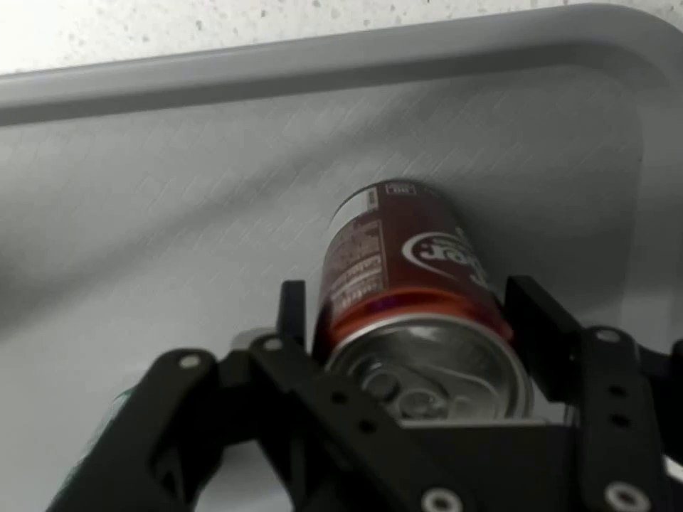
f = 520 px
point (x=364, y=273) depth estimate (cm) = 14.5
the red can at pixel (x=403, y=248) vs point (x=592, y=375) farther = red can at pixel (x=403, y=248)
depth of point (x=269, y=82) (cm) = 19.2
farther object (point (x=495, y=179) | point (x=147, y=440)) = point (x=495, y=179)
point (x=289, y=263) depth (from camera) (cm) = 23.2
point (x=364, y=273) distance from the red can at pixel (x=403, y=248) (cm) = 1.5
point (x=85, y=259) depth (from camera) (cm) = 23.2
